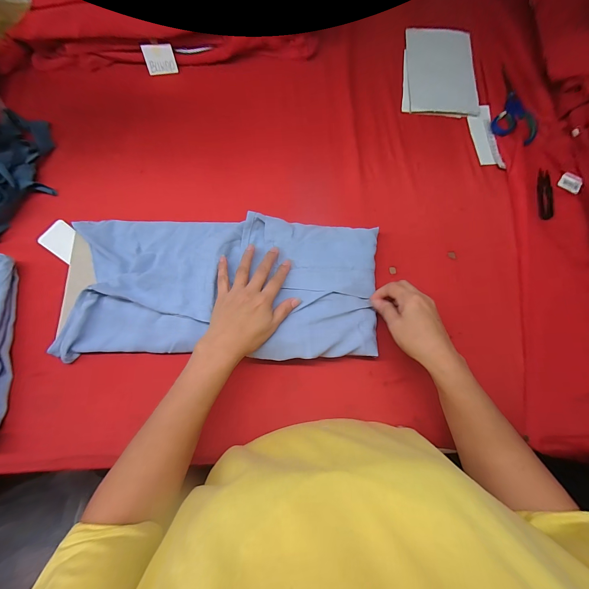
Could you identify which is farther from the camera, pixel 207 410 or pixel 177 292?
pixel 177 292

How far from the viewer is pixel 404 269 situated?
0.43 metres

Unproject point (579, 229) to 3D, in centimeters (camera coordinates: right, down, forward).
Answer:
(46.8, -10.7, 44.6)

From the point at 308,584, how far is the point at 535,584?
0.12m

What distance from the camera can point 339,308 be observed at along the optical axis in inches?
15.28

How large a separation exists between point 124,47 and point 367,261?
0.58 meters

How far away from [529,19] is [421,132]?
13.02 inches

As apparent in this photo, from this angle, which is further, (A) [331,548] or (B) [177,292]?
(B) [177,292]

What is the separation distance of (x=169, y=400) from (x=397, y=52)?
2.352 feet

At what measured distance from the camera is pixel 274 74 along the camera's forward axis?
0.50 m

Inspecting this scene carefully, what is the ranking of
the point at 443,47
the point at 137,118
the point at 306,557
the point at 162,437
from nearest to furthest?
the point at 306,557 < the point at 162,437 < the point at 137,118 < the point at 443,47

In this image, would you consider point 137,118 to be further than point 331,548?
Yes

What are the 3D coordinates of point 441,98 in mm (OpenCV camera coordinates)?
(274, -363, 504)

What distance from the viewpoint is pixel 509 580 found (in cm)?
14.1

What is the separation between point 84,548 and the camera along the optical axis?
22.1 centimetres

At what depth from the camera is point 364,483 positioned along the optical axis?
20.6 cm

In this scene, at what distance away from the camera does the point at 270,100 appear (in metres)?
0.49

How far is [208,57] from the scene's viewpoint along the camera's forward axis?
49.6 centimetres

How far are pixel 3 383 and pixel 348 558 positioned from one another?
481 millimetres

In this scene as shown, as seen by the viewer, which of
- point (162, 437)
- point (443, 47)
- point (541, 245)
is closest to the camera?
point (162, 437)

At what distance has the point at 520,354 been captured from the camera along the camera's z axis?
0.40 m

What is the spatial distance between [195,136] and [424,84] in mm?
439

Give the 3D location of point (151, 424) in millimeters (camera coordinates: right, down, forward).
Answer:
(-152, 138, 288)
